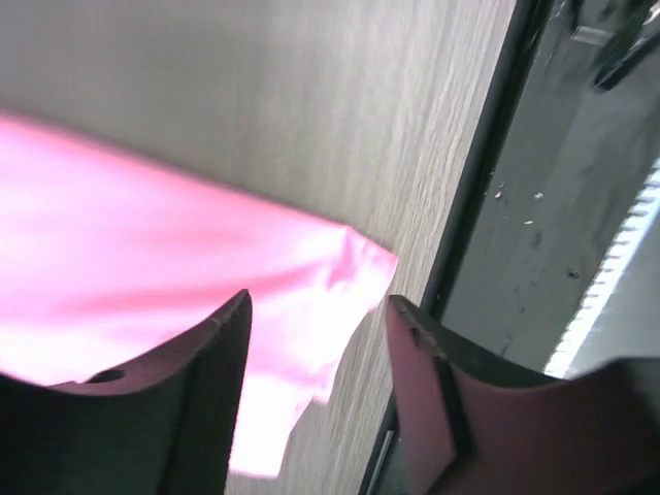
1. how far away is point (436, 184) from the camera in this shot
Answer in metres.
0.242 m
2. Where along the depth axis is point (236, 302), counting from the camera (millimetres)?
133 mm
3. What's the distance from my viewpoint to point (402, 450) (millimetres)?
363 mm
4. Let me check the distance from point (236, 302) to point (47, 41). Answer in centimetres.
15.6 cm
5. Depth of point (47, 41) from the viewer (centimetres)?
18.2 cm
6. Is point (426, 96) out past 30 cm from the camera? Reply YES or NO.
NO
